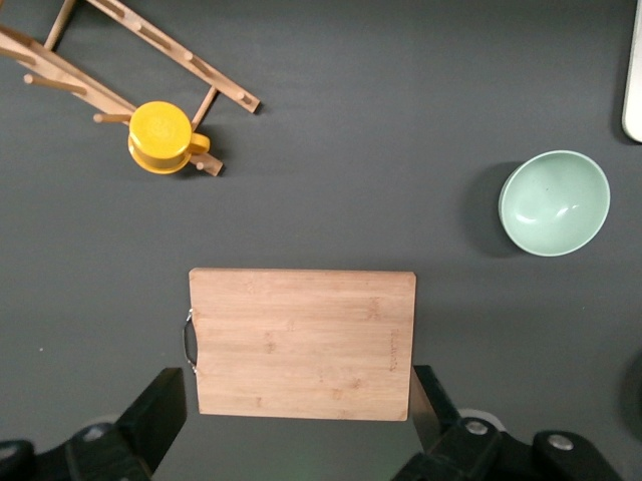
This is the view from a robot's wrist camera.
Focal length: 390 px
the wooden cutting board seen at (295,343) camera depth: 0.585 m
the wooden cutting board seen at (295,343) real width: 0.325 m
